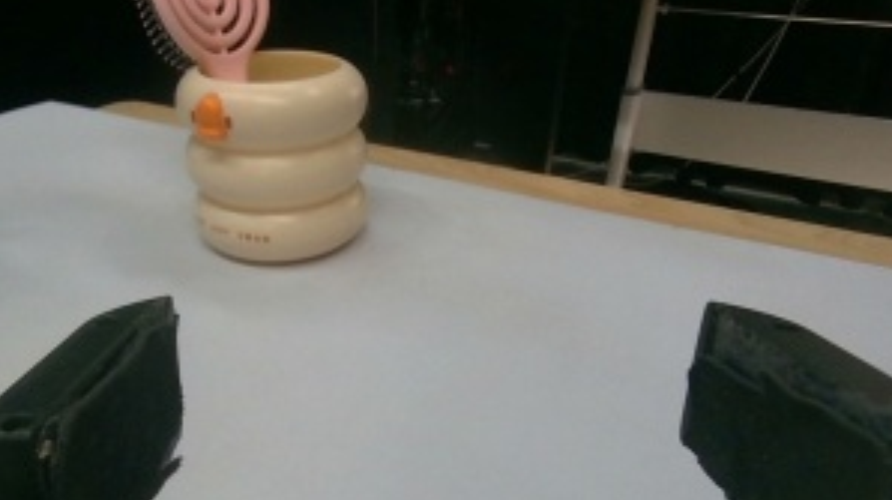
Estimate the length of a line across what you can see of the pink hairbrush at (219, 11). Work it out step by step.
Physical size ≈ 5.3 cm
Edge pixels: (157, 11), (267, 11)
Size in the image = 267 − 157 = 110 px
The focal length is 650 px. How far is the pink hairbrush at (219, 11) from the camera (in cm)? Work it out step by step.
Distance from the camera = focal length × physical size / size in the image = 650 × 5.3 / 110 = 31.3 cm
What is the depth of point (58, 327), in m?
0.313
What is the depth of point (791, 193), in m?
1.920
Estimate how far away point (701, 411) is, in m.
0.094
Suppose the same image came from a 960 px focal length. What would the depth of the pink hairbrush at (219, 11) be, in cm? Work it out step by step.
Distance from the camera = focal length × physical size / size in the image = 960 × 5.3 / 110 = 46.3 cm
